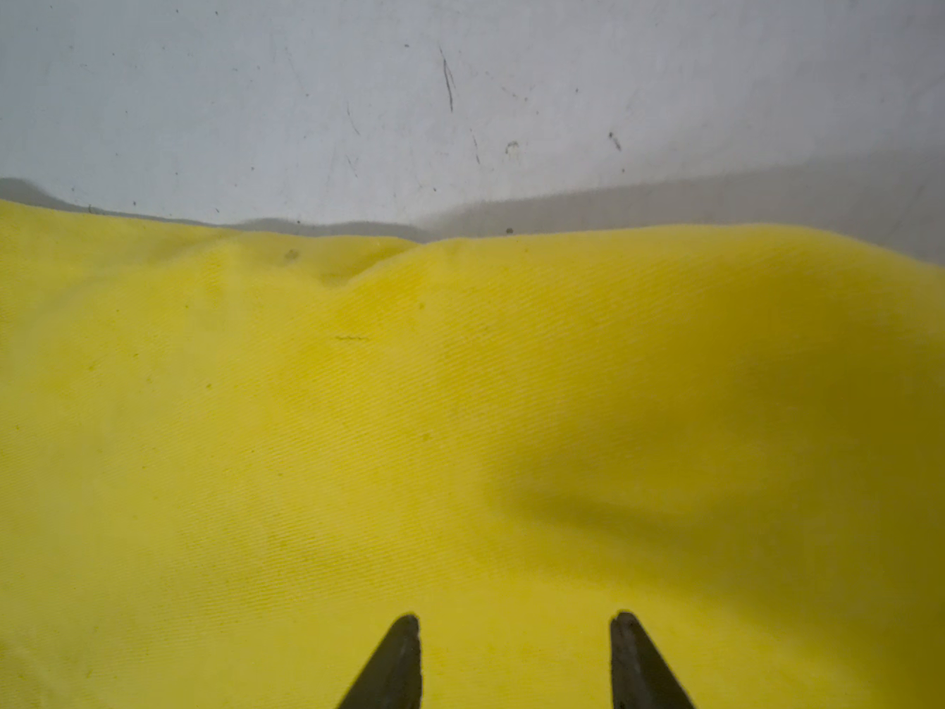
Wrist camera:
> how much further forward from the jaw tips to the flat trousers at (516,423)
(Unit: centimeters) Digits only.
3.7
> Work out how much the end effector should move sideways and vertically to point at the flat trousers at (516,423). (Unit: centimeters) Digits only. Use signs: + is right and down.
[0.2, -2.3]
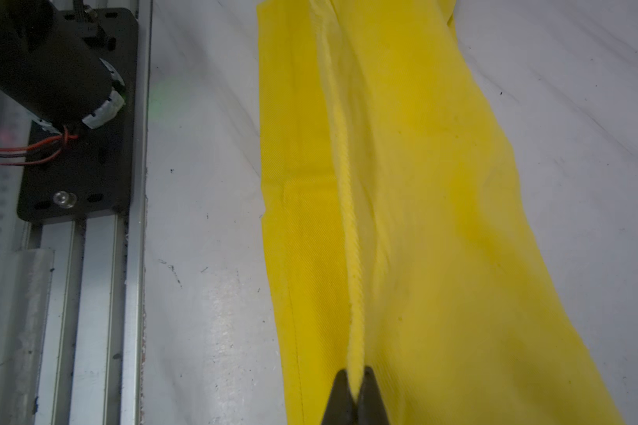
> how much further forward from the jaw tips to the arm rail at (103,324)
(Unit: centimeters) Digits only.
7.4
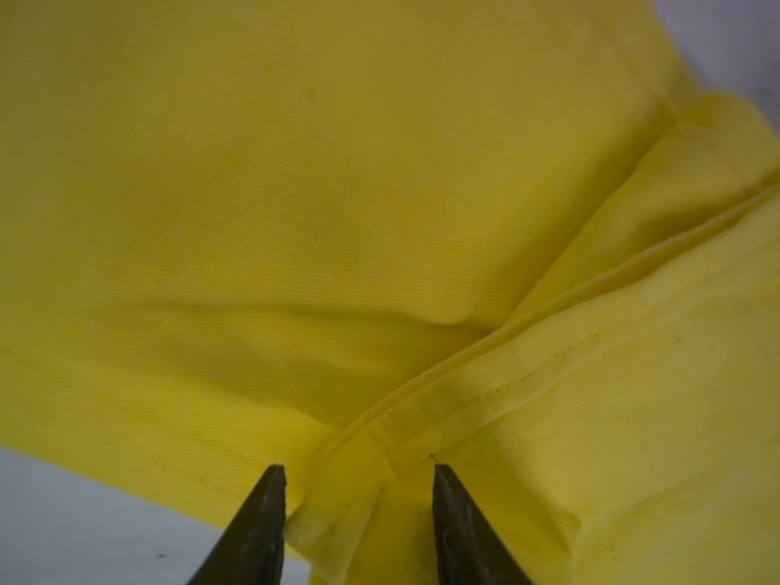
> how much further forward from the jaw tips to the cloth at (223,203)
(Unit: centimeters) Digits only.
3.1
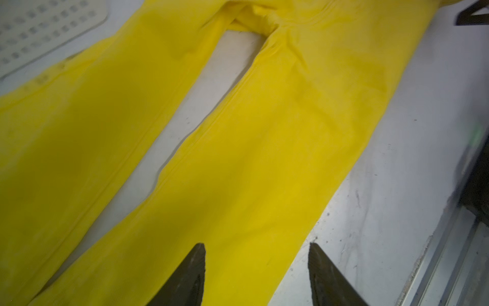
> how much further forward from the jaw tips to the cloth at (264,158)
(Unit: centimeters) Digits only.
10.0
